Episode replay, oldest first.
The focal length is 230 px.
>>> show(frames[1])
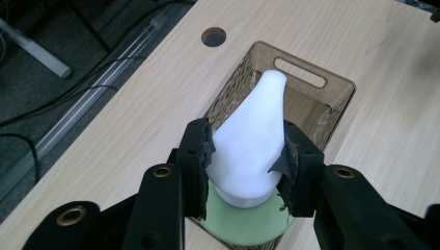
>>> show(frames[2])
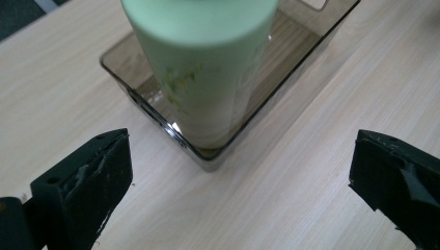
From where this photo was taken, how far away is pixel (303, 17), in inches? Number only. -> 12.9
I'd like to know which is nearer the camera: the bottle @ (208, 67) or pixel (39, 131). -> bottle @ (208, 67)
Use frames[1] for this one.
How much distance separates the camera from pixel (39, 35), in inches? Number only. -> 53.9
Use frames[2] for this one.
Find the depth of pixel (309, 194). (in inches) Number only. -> 10.0
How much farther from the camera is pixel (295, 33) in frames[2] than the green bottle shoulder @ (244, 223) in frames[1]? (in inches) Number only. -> 8.2
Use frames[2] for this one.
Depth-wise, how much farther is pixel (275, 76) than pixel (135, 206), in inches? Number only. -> 2.4
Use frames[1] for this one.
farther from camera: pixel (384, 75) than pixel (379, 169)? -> yes
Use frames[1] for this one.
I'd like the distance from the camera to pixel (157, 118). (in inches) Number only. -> 15.5
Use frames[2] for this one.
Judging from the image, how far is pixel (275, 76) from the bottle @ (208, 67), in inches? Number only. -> 8.6
